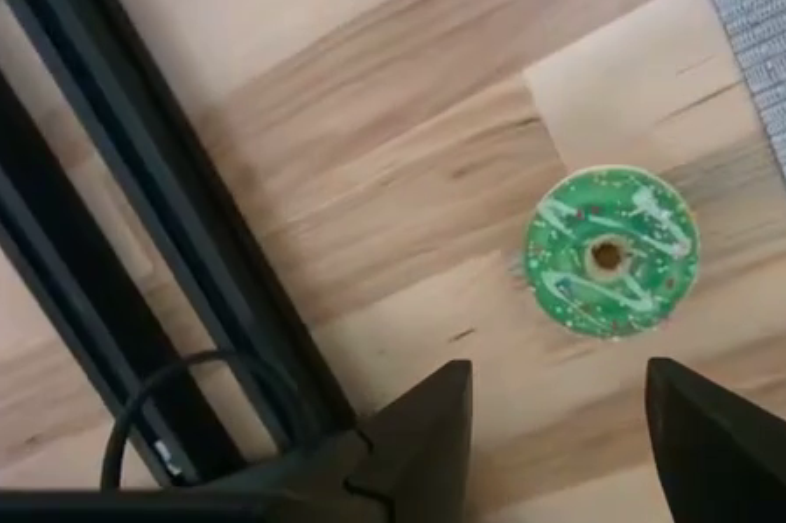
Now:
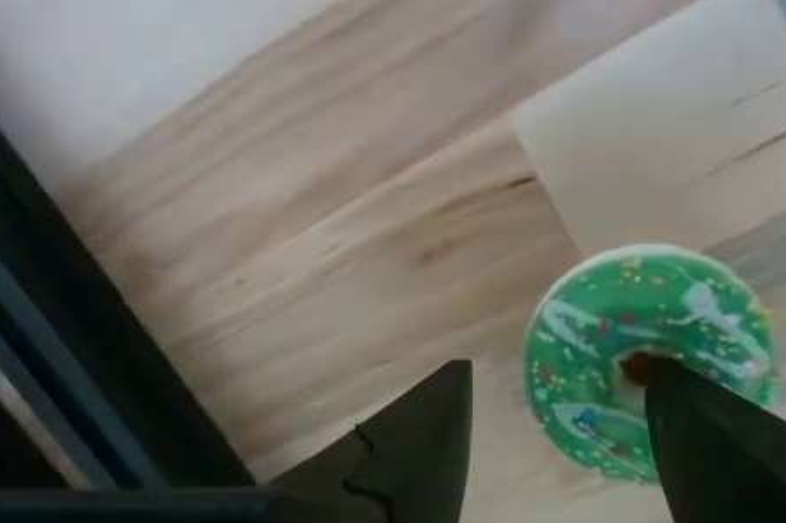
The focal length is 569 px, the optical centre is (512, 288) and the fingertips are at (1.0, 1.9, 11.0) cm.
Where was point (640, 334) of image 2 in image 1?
[604, 223]
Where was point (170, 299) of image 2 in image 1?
[268, 200]
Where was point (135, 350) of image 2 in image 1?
[241, 235]
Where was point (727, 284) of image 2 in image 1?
[664, 190]
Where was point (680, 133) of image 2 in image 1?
[642, 90]
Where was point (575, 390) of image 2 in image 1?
[557, 262]
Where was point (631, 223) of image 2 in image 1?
[606, 153]
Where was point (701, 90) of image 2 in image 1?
[657, 60]
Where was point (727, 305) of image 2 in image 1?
[663, 204]
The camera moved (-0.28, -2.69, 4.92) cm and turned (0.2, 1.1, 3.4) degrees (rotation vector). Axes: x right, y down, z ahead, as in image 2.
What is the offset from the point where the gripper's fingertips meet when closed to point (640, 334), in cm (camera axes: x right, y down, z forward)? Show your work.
Match in image 1: (604, 223)
Lens distortion: small
Corrected for the turn = (604, 223) rotated by (-0.2, -1.1, -3.4) degrees = (589, 220)
Parallax in y = 220 - 334 = -114 px
Pixels from centre = 220 - 288 = -68 px
Depth = (focal length · move down - pixels from centre · move ahead) / parallax = (569 · (-2.69) - (-68) · 4.92) / (-114) = (-1530.61 - (-334.56)) / (-114) = -1196.05 / (-114) = 10.5 cm
Right of the camera = (x - centre x) · depth / focal length = (640 - 512) · 10.5 / 569 = 2.4 cm
Down from the camera = (y - centre y) · depth / focal length = (334 - 288) · 10.5 / 569 = 0.8 cm
Offset = (right, down, depth) - fingertips = (2.4, 0.8, 10.5) - (1.0, 1.9, 11.0) = (1.4, -1.1, -0.5) cm
Between the fingers? maybe
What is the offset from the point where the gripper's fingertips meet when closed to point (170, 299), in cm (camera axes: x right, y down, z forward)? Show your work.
Match in image 1: (268, 200)
Lens distortion: small
Corrected for the turn = (268, 200) rotated by (-0.2, -1.1, -3.4) degrees = (250, 216)
Parallax in y = 216 - 299 = -83 px
Pixels from centre = 216 - 288 = -72 px
Depth = (focal length · move down - pixels from centre · move ahead) / parallax = (569 · (-2.69) - (-72) · 4.92) / (-83) = (-1530.61 - (-354.24)) / (-83) = -1176.37 / (-83) = 14.2 cm
Right of the camera = (x - centre x) · depth / focal length = (170 - 512) · 14.2 / 569 = -8.5 cm
Down from the camera = (y - centre y) · depth / focal length = (299 - 288) · 14.2 / 569 = 0.3 cm
Offset = (right, down, depth) - fingertips = (-8.5, 0.3, 14.2) - (1.0, 1.9, 11.0) = (-9.5, -1.6, 3.2) cm
Between the fingers? no
